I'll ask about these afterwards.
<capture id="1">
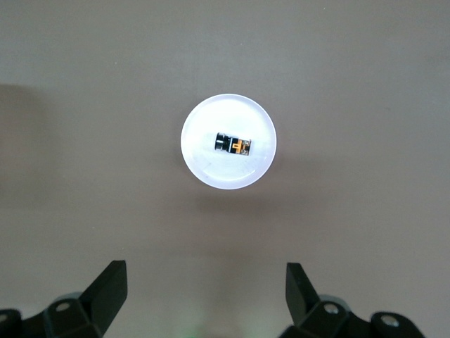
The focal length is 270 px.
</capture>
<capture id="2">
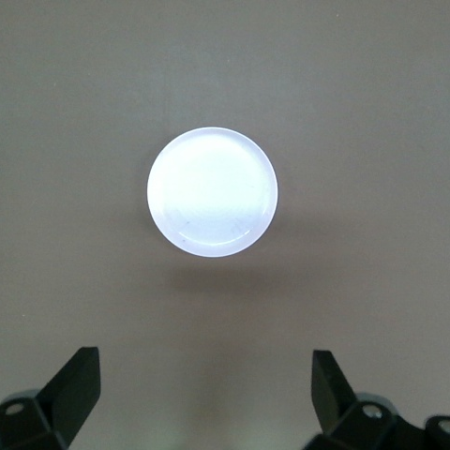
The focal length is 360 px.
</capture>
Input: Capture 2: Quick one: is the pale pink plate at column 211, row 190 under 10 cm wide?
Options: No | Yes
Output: No
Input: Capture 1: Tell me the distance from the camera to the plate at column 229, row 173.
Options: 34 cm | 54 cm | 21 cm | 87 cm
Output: 54 cm
